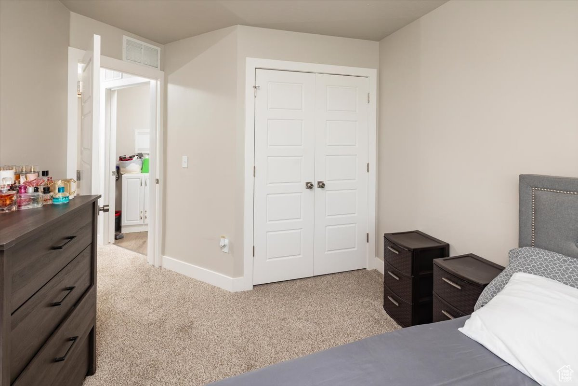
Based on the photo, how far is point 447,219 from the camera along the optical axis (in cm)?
251

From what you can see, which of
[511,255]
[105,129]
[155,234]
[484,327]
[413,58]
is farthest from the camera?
[105,129]

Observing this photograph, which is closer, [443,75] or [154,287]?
[443,75]

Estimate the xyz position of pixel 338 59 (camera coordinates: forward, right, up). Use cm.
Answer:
(320, 51, 138)

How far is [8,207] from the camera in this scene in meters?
1.33

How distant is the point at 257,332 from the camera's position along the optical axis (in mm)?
2271

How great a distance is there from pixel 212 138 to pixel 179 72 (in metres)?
0.87

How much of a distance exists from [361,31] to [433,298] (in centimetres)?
252

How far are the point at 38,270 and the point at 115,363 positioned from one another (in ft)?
3.48

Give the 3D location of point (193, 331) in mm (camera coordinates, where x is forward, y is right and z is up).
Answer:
(2279, -702, -1018)

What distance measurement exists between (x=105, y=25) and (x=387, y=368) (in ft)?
11.6

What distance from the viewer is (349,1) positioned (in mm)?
2465

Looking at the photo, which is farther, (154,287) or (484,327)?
(154,287)

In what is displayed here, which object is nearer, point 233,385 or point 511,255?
point 233,385

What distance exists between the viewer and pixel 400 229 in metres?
3.12

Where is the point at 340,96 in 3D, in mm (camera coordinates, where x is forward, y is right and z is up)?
(3238, 543, 1013)

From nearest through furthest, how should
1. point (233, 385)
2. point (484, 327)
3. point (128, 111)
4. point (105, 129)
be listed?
point (233, 385) < point (484, 327) < point (105, 129) < point (128, 111)

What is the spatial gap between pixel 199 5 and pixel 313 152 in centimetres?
163

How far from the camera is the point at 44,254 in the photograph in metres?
1.22

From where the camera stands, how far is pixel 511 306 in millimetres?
1195

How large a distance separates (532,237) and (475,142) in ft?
2.62

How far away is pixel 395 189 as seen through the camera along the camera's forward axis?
3170 mm

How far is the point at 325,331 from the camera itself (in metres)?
2.29
